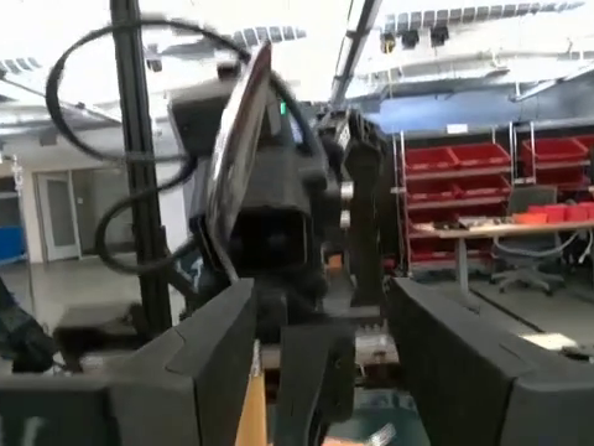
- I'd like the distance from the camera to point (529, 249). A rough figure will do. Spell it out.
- eleven feet
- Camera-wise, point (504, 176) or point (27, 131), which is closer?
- point (504, 176)
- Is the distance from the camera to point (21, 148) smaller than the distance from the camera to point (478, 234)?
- nope
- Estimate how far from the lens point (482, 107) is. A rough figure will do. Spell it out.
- fourteen feet
